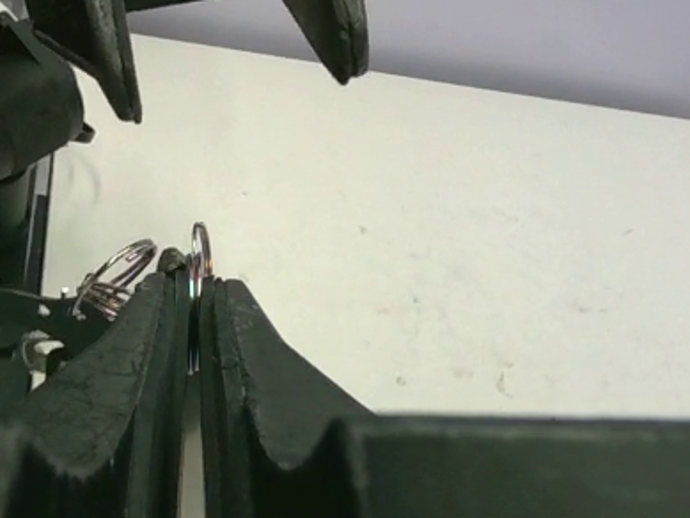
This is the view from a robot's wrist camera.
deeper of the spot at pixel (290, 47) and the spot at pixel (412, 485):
The spot at pixel (290, 47).
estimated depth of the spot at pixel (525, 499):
3.4cm.
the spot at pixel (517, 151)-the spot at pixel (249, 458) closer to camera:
The spot at pixel (249, 458).
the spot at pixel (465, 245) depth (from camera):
65.1cm.
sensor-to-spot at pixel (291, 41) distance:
74.9cm.
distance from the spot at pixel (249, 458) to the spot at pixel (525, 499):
4.3cm.
